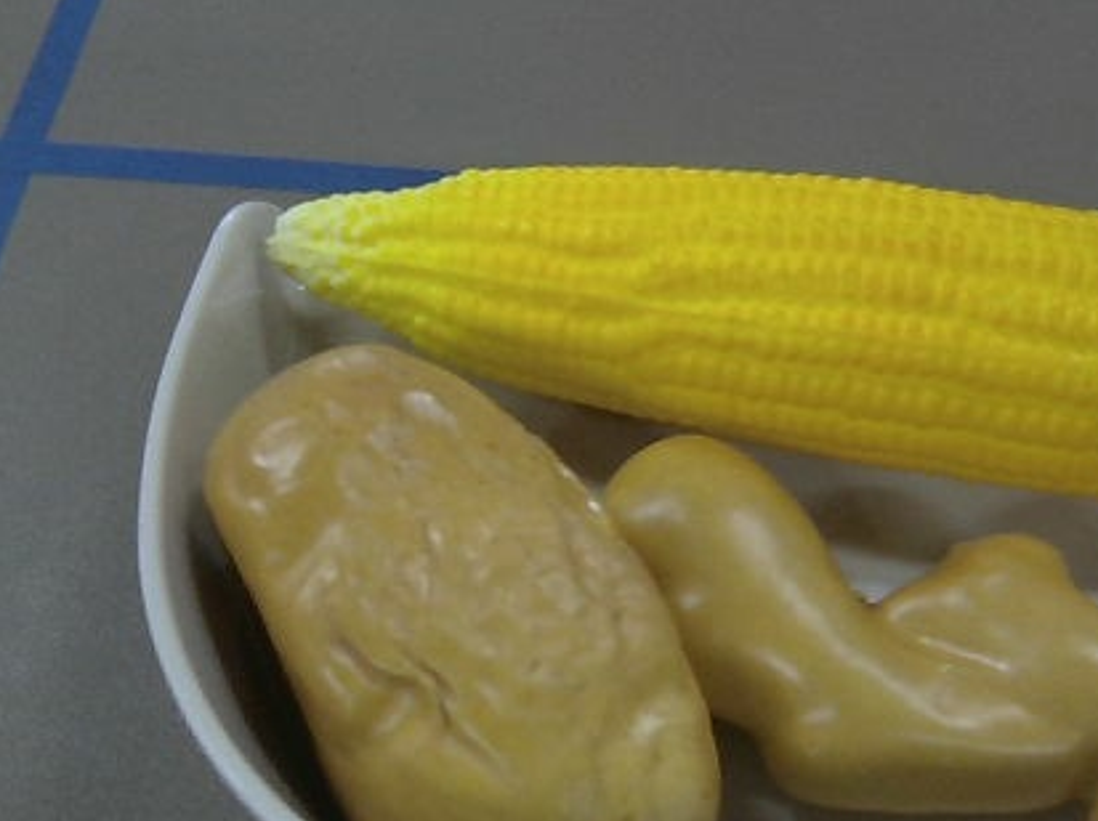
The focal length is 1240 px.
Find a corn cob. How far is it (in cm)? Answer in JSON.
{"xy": [907, 328], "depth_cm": 19.4}
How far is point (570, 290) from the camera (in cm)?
19.2
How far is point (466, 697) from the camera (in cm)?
15.4
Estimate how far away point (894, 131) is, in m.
0.293
